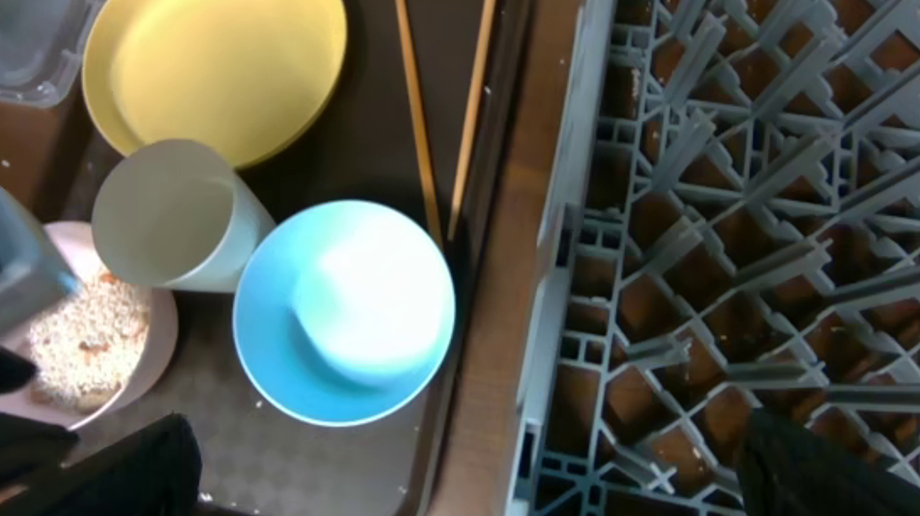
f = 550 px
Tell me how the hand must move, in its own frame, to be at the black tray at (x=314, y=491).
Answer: Left: 8.3 centimetres, down: 17.9 centimetres, forward: 15.8 centimetres
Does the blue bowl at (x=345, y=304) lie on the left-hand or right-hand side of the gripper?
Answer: Left
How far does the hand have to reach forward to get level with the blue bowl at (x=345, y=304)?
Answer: 22.0 centimetres
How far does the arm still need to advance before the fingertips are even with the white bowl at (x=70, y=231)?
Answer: 21.9 centimetres
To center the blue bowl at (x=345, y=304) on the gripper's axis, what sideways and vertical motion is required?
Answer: Left: 7.0 centimetres, down: 9.1 centimetres
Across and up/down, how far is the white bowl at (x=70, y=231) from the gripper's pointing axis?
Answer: Left: 22.5 centimetres, down: 4.4 centimetres
